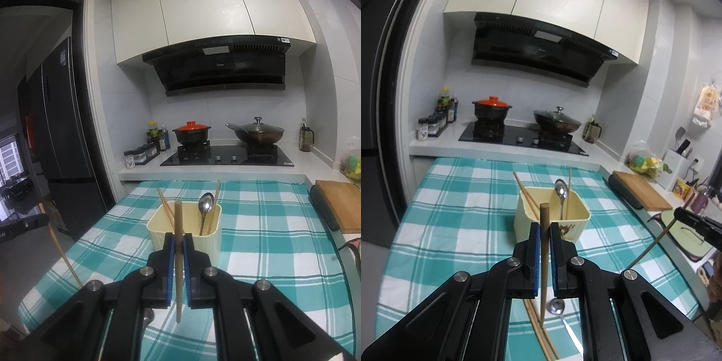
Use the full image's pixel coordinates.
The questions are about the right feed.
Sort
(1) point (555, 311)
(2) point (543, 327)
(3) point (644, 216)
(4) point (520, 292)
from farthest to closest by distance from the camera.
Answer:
(3) point (644, 216) → (1) point (555, 311) → (2) point (543, 327) → (4) point (520, 292)

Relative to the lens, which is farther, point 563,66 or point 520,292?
point 563,66

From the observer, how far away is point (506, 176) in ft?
2.280

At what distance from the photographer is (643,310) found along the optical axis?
0.125ft

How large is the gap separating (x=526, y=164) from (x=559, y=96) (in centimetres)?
73.4

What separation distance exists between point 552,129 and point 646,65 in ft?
2.588

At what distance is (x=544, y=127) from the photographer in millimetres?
1014

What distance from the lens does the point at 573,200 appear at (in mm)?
461

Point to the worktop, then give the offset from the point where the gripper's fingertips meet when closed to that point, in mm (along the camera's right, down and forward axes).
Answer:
(455, 210), offset (-256, 52, 330)

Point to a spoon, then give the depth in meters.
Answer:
(560, 194), 0.455 meters

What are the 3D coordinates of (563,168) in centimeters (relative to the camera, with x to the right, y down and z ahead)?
(11.3, -5.9, 87.4)

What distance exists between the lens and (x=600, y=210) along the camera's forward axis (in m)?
0.636

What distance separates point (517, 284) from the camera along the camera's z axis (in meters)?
0.062

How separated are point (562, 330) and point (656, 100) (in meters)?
1.292

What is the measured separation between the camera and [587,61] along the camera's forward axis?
0.942 metres

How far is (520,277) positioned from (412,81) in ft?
2.793

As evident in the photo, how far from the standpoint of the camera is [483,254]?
0.363 metres

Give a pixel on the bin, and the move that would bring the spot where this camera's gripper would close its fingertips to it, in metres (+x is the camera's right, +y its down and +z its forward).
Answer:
[576,225], offset (0.079, 0.065, 0.245)

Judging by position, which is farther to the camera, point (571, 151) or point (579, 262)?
point (571, 151)

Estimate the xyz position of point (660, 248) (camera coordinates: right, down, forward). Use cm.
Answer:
(44.5, 25.3, 49.1)
